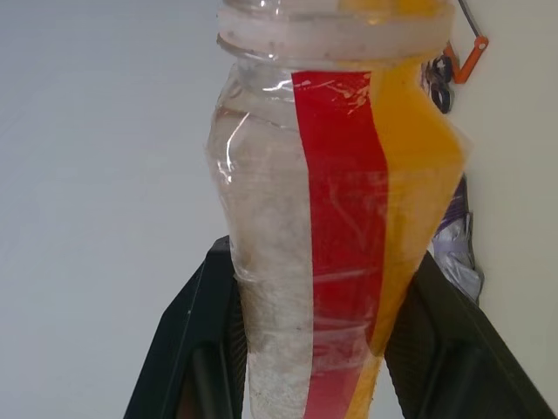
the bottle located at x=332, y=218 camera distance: 6 cm
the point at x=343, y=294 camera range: 6 cm
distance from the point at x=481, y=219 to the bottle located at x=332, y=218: 44 cm
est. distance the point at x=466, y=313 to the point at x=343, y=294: 2 cm
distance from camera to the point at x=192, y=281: 7 cm
